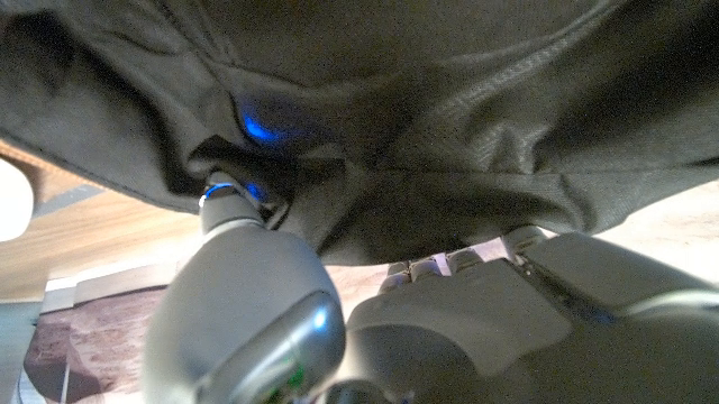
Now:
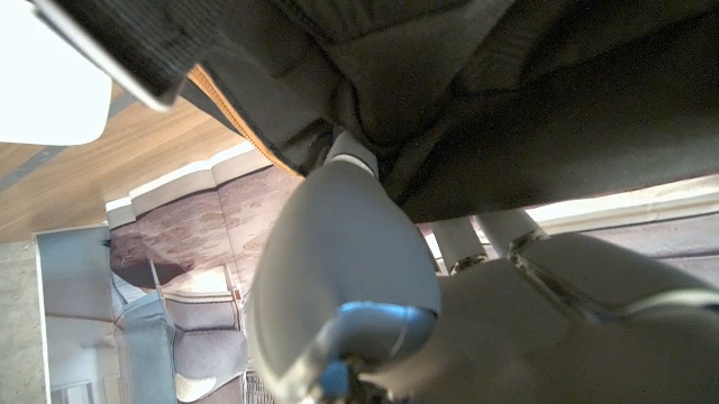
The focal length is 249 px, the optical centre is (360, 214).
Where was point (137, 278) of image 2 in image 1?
[46, 385]
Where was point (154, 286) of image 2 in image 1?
[59, 401]
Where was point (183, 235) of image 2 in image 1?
[117, 339]
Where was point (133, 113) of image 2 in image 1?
[76, 211]
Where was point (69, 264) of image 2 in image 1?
out of view
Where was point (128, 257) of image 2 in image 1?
[46, 353]
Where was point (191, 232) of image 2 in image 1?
[127, 338]
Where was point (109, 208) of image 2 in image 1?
[50, 287]
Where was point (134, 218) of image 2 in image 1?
[72, 304]
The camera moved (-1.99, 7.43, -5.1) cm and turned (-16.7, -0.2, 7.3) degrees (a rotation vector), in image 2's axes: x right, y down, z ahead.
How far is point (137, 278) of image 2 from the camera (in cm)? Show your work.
Match in image 1: (46, 385)
Lens distortion: small, but non-square pixels can throw off triangulation
Estimated depth ≈ 57.7 cm
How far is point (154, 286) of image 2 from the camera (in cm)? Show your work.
Match in image 1: (59, 401)
Lens distortion: small, but non-square pixels can throw off triangulation
Estimated depth ≈ 56.1 cm
